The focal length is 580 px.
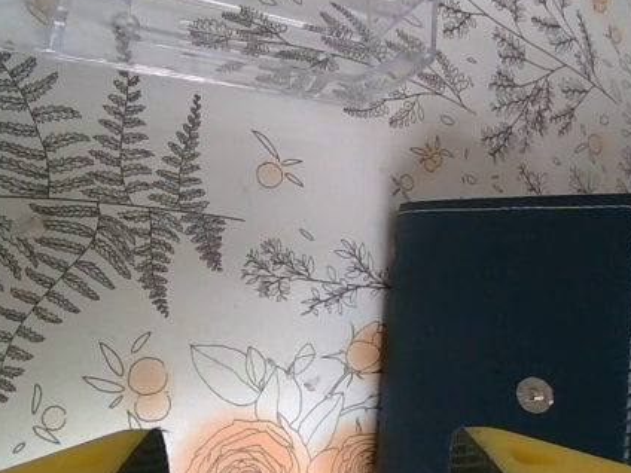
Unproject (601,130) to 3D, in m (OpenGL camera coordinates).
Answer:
(0.127, 0.047, -0.259)

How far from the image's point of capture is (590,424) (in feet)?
0.46

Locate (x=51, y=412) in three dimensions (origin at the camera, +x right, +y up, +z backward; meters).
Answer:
(-0.065, -0.043, -0.139)

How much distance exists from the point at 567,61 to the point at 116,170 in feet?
0.64

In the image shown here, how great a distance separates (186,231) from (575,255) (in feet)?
0.34

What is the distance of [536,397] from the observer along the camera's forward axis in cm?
15.1

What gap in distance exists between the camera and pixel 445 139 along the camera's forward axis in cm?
21.1

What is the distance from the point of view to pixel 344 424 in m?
0.18

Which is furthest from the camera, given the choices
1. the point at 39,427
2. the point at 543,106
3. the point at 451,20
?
the point at 543,106

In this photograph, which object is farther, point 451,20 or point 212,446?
point 451,20

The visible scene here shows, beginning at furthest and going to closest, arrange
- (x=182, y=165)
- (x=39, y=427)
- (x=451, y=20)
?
(x=451, y=20)
(x=182, y=165)
(x=39, y=427)

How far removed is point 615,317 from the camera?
140mm

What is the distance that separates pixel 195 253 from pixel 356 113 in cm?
7.1

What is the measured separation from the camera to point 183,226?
0.521 ft

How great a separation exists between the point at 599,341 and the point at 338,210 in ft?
0.27

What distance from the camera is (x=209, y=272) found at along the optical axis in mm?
162

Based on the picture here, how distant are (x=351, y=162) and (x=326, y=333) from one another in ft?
0.18

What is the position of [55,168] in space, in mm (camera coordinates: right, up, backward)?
(-65, 17, -142)

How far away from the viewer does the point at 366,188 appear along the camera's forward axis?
19.1cm

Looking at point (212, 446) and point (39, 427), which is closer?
point (39, 427)

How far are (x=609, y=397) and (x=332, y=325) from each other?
3.09 inches

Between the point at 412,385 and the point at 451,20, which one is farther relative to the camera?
the point at 451,20

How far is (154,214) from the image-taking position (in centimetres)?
15.5
